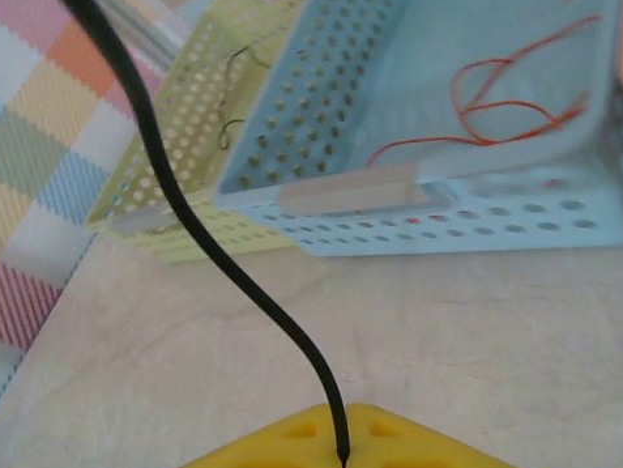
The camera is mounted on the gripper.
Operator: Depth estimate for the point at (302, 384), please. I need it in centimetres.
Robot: The estimated depth of the point at (302, 384) from the camera is 29.2 cm.
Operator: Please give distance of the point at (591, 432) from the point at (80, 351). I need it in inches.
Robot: The direct distance between the point at (591, 432) and the point at (80, 351) works out to 18.9 in.
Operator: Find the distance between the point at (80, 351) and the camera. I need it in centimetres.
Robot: From the lens, the point at (80, 351) is about 52.4 cm away.
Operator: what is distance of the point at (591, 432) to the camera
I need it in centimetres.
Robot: The camera sees the point at (591, 432) at a depth of 18.1 cm.
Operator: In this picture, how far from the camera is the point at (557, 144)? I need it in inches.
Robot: Looking through the camera, the point at (557, 144) is about 6.0 in away.
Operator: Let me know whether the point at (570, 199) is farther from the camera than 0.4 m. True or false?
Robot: false
